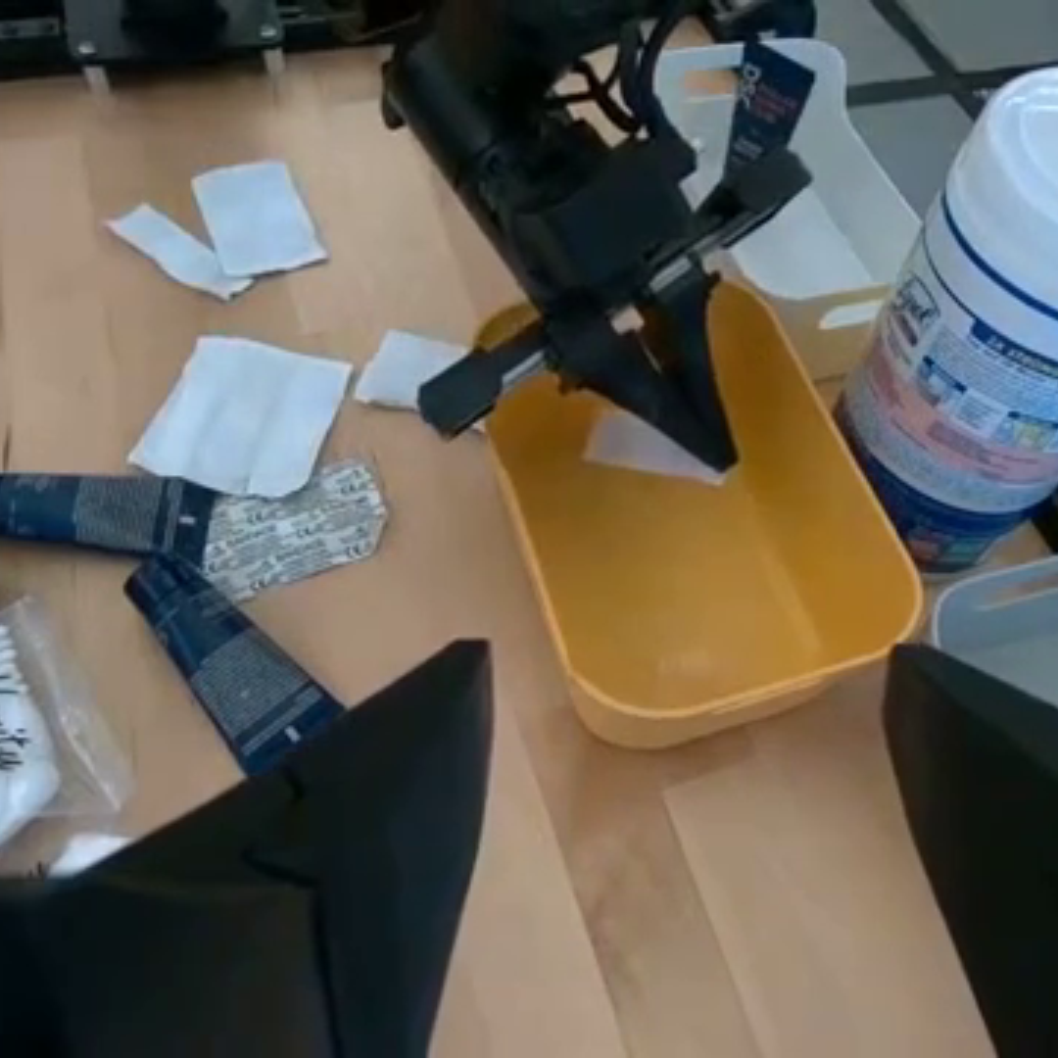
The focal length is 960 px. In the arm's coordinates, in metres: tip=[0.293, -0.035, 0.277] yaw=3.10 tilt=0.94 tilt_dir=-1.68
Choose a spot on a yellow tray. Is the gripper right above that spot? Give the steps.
Yellow tray: at (736, 589)
Where the gripper would land: (560, 998)
Gap right in the image ≈ 0.077 m
Gap up in the image ≈ 0.176 m
Image right, in the arm's axes = (cos(yaw), sin(yaw)) = (cos(3.10), sin(3.10)) = (-0.999, 0.042)
Image up, in the arm's axes = (-sin(yaw), cos(yaw)) = (-0.042, -0.999)
Move = gap right * image right + gap up * image up = 0.077 * (-0.999, 0.042) + 0.176 * (-0.042, -0.999) = (-0.084, -0.173) m
Target = tip + move = (0.293, -0.035) + (-0.084, -0.173) = (0.209, -0.208) m
Length of the move = sqrt((-0.084)^2 + (-0.173)^2) = 0.192 m
Lined up (within 0.02 m)? 0.192 >= 0.02, so no
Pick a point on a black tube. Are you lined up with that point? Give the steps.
Black tube: at (133, 515)
Where the gripper would land: (560, 998)
Gap right in the image ≈ -0.198 m
Gap up in the image ≈ 0.187 m
Image right, in the arm's axes = (cos(yaw), sin(yaw)) = (cos(3.10), sin(3.10)) = (-0.999, 0.042)
Image up, in the arm's axes = (-sin(yaw), cos(yaw)) = (-0.042, -0.999)
Move = gap right * image right + gap up * image up = -0.198 * (-0.999, 0.042) + 0.187 * (-0.042, -0.999) = (0.190, -0.195) m
Target = tip + move = (0.293, -0.035) + (0.190, -0.195) = (0.483, -0.230) m
Length of the move = sqrt(0.190^2 + (-0.195)^2) = 0.272 m
Lined up (within 0.02 m)? 0.272 >= 0.02, so no
